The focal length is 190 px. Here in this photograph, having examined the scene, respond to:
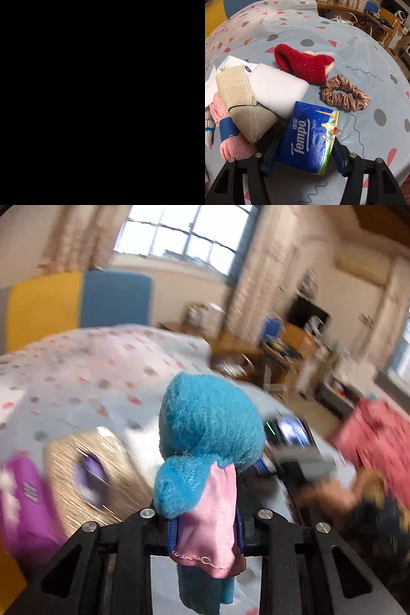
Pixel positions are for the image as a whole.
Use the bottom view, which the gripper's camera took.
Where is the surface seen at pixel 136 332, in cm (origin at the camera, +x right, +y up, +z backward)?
(-29.4, 33.7, -75.3)

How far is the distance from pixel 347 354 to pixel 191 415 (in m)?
2.949

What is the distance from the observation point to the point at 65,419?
0.367 metres

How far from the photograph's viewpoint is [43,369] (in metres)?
0.503

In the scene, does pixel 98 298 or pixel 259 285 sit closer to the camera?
pixel 98 298

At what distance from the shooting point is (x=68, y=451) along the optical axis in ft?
0.659

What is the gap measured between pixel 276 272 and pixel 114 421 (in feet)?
5.457

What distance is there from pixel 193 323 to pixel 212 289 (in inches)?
13.46

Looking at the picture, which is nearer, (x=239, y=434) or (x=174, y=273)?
(x=239, y=434)

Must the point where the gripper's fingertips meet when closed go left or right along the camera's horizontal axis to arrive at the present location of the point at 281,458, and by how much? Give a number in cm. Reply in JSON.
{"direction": "right", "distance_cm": 10.9}

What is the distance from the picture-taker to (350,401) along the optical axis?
6.516 ft

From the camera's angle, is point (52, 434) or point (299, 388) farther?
point (299, 388)

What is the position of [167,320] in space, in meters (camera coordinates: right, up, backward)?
(-0.271, 0.661, -1.295)

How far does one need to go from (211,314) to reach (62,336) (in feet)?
2.696

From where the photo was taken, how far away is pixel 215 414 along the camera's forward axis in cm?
8.8

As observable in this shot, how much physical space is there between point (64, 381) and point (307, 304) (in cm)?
249.9

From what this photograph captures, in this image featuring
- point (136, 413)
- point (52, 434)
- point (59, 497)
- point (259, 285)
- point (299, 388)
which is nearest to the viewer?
point (59, 497)

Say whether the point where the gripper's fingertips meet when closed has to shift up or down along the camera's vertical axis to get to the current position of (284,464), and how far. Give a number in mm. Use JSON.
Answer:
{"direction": "down", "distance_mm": 30}

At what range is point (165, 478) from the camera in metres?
0.075

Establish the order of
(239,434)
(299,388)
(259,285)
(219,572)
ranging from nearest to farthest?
(219,572)
(239,434)
(259,285)
(299,388)

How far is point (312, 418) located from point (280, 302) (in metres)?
1.333

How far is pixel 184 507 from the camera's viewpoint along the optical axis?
0.228 ft

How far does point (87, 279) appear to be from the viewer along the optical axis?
2.074 feet

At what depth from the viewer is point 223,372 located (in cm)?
112.8

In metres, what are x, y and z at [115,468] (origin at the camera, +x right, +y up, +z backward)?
(-0.108, -0.069, -0.208)

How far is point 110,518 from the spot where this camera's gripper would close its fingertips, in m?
0.119

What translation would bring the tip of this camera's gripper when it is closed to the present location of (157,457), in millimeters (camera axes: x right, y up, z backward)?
(-81, -36, -188)
